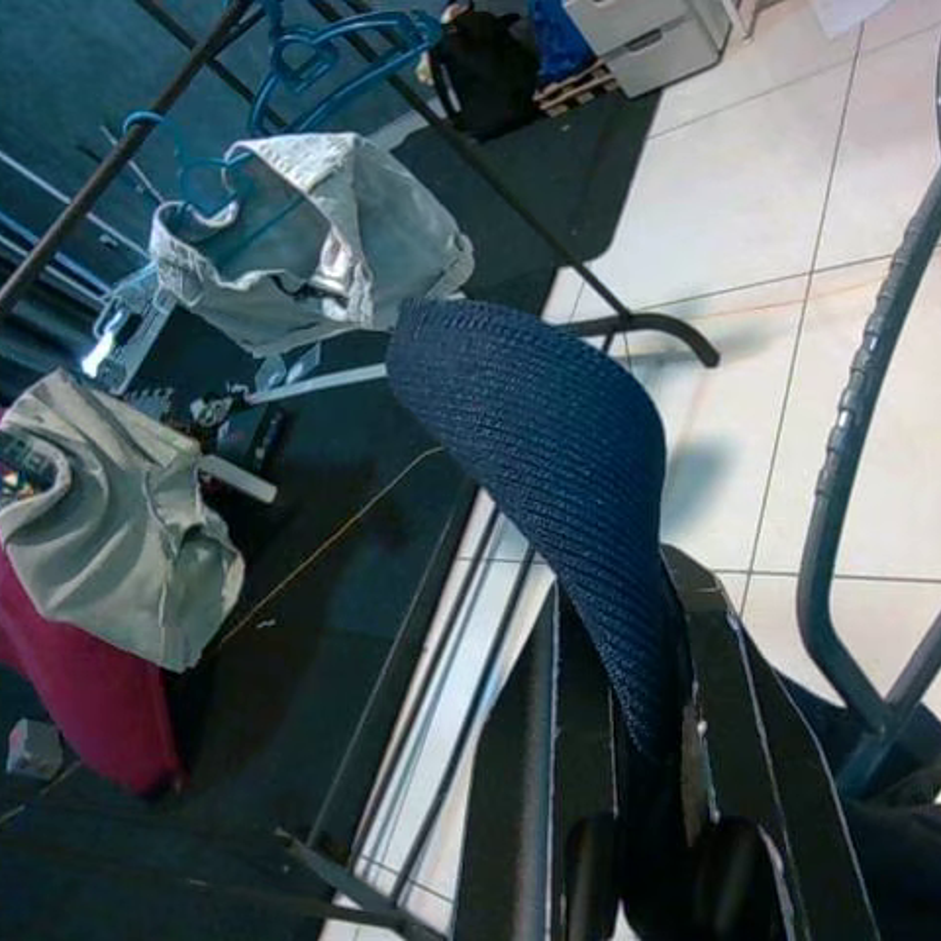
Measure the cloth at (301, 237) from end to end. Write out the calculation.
Actual size ≈ 31.4 cm
Opposite edges: (159, 269), (441, 206)
Apparent size = √((441 - 159)² + (269 - 206)²) = 289 px
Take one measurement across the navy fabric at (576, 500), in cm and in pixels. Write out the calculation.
Actual size ≈ 1.7 cm
Opposite edges: (525, 536), (663, 441)
Apparent size = √((663 - 525)² + (536 - 441)²) = 168 px
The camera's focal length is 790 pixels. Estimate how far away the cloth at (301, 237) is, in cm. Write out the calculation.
Depth = focal length × actual size / apparent size = 790 × 31.4 / 289 = 85.8 cm
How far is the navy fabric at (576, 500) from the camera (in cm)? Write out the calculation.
Depth = focal length × actual size / apparent size = 790 × 1.7 / 168 = 8.0 cm
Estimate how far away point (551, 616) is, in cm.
7.9
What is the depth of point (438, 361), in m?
0.087
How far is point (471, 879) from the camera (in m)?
0.063
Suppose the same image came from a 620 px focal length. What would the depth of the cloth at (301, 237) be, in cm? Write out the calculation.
Depth = focal length × actual size / apparent size = 620 × 31.4 / 289 = 67.4 cm
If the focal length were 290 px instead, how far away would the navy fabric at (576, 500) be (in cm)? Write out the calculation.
Depth = focal length × actual size / apparent size = 290 × 1.7 / 168 = 2.9 cm
